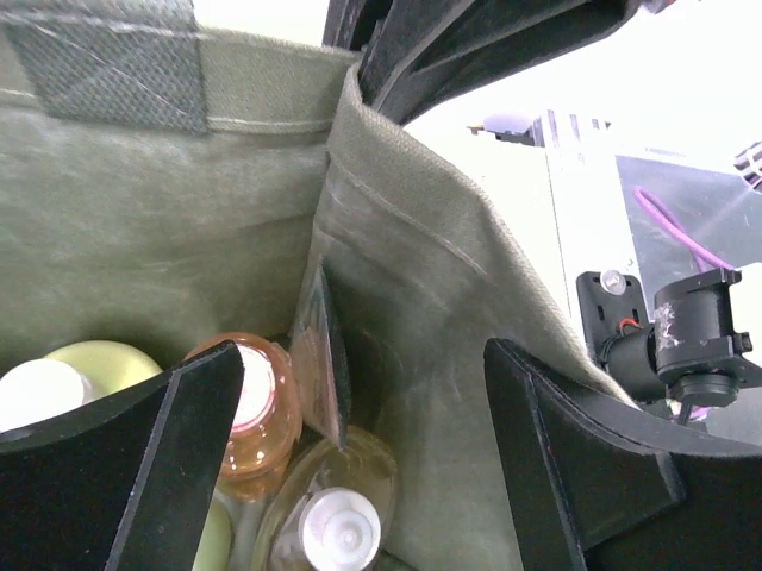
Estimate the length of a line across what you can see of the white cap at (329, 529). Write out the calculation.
Physical size ≈ 3.1 cm
Edge pixels: (299, 529), (380, 529)
Size in pixels = 380 − 299 = 81 px
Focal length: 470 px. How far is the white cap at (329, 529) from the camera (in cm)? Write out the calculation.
Depth = focal length × physical size ÷ size in pixels = 470 × 3.1 ÷ 81 = 18.0 cm
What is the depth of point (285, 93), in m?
0.121
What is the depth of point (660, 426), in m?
0.079
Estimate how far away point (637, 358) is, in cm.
39.5
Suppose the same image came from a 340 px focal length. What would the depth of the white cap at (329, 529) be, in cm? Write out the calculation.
Depth = focal length × physical size ÷ size in pixels = 340 × 3.1 ÷ 81 = 13.0 cm
